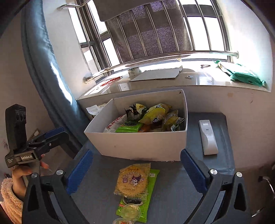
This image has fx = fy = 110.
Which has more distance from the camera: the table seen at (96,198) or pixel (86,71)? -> Pixel (86,71).
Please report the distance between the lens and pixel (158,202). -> About 18.6cm.
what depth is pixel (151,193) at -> About 20.9cm.
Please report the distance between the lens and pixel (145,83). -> About 48.6cm.
